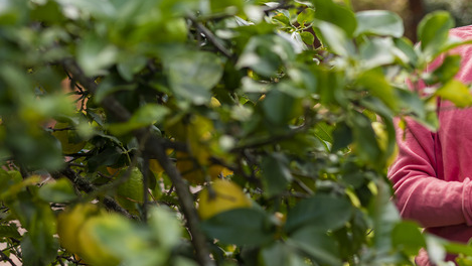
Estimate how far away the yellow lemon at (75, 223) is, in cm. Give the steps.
Edge pixels: (90, 202), (69, 252)
Real size ≈ 7.3 cm
Size in the image = √((90 - 69)² + (252 - 202)²) = 54 px
Focal length ≈ 770 px
Depth = focal length · real size / size in the image = 770 · 7.3 / 54 = 104.1 cm
